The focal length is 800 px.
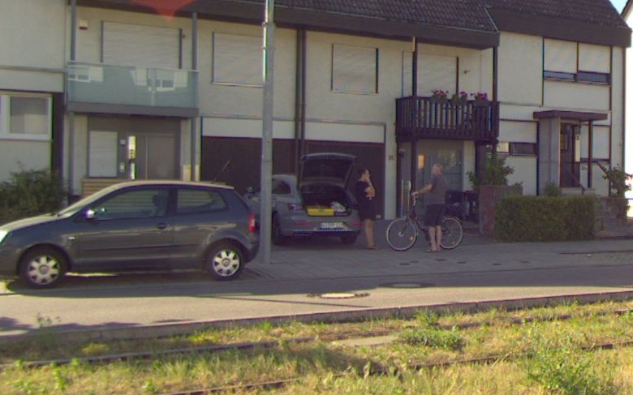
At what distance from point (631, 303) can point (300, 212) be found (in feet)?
30.0

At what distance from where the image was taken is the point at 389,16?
22852mm

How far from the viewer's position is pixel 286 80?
2318 cm

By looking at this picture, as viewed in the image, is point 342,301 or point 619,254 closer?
point 342,301

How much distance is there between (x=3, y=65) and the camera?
68.8ft

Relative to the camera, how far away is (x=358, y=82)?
24.0m

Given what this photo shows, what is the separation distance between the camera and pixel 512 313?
27.8 feet

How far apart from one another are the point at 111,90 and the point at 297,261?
864cm

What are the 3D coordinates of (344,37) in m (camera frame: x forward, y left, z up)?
(23.75, -0.86, 4.54)

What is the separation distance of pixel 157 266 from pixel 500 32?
1587cm

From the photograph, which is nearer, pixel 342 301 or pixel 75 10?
pixel 342 301

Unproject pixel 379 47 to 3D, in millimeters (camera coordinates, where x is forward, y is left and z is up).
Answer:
(24069, -1911, 4350)

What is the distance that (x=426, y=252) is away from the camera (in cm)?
1546

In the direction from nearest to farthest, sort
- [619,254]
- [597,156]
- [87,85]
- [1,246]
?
[1,246]
[619,254]
[87,85]
[597,156]

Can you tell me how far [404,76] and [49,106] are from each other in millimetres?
9765

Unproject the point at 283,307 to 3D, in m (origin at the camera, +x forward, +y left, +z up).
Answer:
(8.48, 0.30, -1.09)

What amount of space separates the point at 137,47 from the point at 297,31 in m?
4.31

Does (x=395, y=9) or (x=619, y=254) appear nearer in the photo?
(x=619, y=254)

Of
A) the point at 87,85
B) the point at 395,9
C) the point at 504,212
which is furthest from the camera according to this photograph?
the point at 395,9

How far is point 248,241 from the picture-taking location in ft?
42.4

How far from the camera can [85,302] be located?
9.92m

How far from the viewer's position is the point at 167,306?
9.46m

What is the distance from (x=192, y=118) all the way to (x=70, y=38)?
344 centimetres
